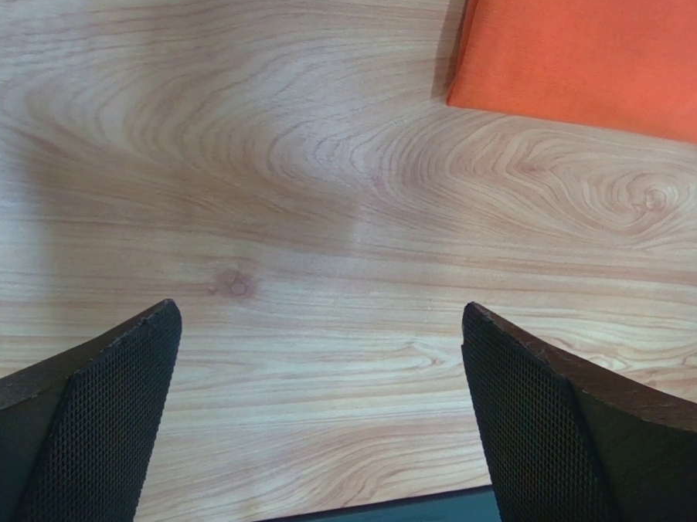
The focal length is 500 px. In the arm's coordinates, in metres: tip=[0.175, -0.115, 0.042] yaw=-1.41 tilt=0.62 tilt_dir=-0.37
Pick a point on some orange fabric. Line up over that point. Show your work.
Orange fabric: pixel (650, 49)
Going straight down, the gripper lands at: (284, 266)
Gap right in the image ~ 0.137 m
Gap up in the image ~ 0.077 m
Image right, in the arm's axes = (cos(yaw), sin(yaw)) = (cos(-1.41), sin(-1.41)) = (0.160, -0.987)
Image up, in the arm's axes = (-sin(yaw), cos(yaw)) = (0.987, 0.160)
Move = gap right * image right + gap up * image up = 0.137 * (0.160, -0.987) + 0.077 * (0.987, 0.160) = (0.098, -0.123) m
Target = tip + move = (0.175, -0.115) + (0.098, -0.123) = (0.273, -0.238) m
Length of the move = sqrt(0.098**2 + (-0.123)**2) = 0.157 m
Lined up before the move (within 0.02 m)? 0.157 >= 0.02, so no
